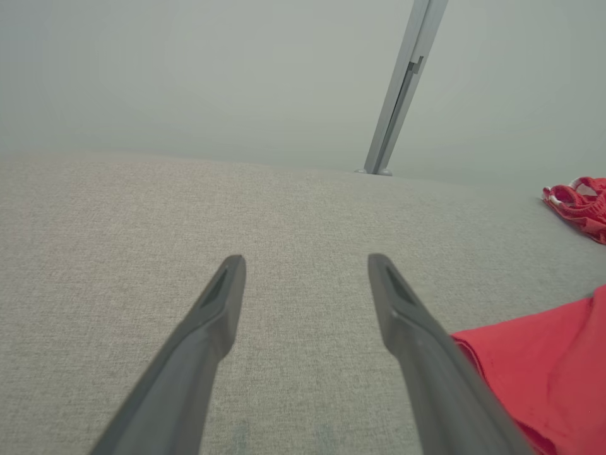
From the camera's viewpoint, is the surface at (x=363, y=187) closer in than the surface at (x=158, y=220)?
(A) Yes (B) No
B

How much larger is the depth of the surface at (x=12, y=21) than that of the surface at (x=181, y=280)?
(A) 500 millimeters (B) 258 millimeters (C) 967 millimeters
B

Find the distance between the surface at (x=553, y=302) and the camera.
(A) 128 millimeters (B) 286 millimeters (C) 191 millimeters (D) 428 millimeters
B

Is the surface at (x=149, y=69) more remote from the camera than the surface at (x=43, y=393)?
(A) Yes (B) No
A

